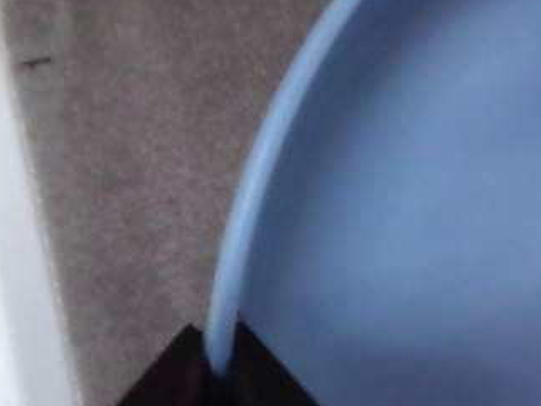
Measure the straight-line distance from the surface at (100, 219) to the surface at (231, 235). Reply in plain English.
That's roughly 4.5 inches.
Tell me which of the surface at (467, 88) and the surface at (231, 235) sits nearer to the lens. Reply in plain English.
The surface at (231, 235) sits closer.
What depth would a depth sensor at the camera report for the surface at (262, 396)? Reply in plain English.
I'd say 3.8 inches.
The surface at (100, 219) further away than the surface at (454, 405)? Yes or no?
Yes
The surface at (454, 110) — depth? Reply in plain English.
It's about 5.4 inches away.
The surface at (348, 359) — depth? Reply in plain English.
That's 5.4 inches.
